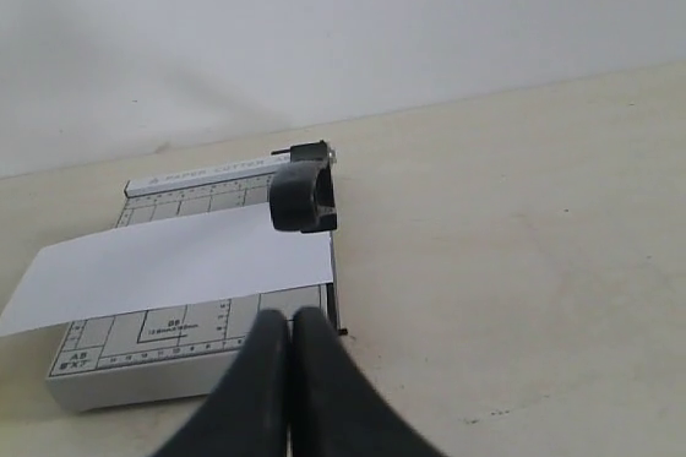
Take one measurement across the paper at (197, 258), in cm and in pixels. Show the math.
Real span ≈ 25.2 cm
Edges: (16, 289), (330, 236)
Span in the image = √((330 - 16)² + (289 - 236)²) = 318 px
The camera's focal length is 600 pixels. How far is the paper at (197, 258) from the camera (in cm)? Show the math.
Distance = focal length × real span / span in the image = 600 × 25.2 / 318 = 47.5 cm
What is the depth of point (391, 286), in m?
0.44
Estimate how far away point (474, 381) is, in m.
0.35
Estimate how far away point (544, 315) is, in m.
0.38
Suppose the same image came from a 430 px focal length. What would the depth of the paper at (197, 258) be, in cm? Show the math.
Distance = focal length × real span / span in the image = 430 × 25.2 / 318 = 34.1 cm
